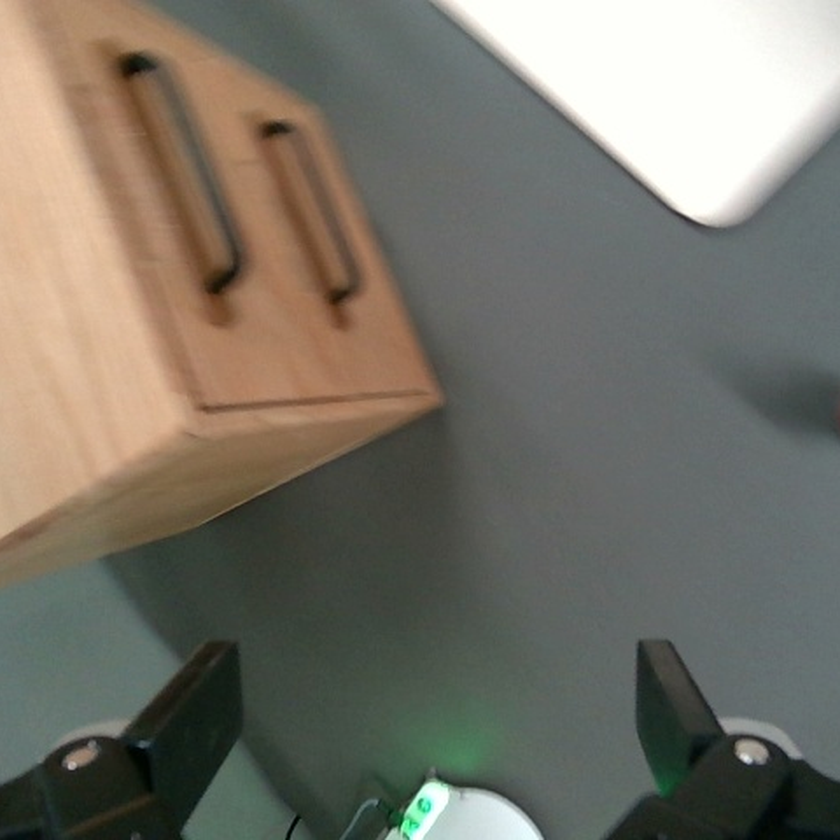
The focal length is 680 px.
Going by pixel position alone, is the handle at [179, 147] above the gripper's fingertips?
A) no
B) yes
B
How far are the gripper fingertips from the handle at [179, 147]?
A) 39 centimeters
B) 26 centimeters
A
